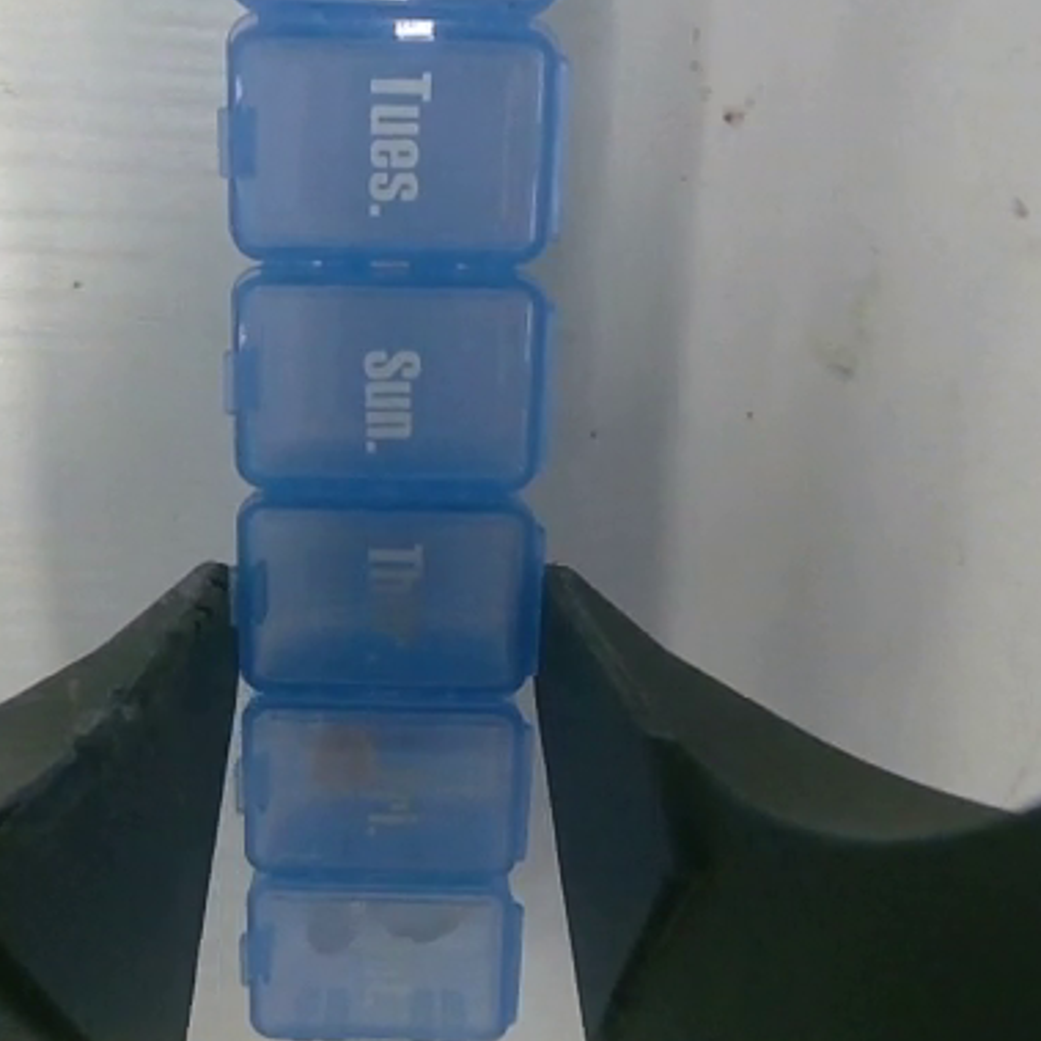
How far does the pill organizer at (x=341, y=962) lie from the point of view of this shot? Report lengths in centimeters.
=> 14.4
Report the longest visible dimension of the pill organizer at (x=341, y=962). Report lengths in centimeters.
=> 3.7
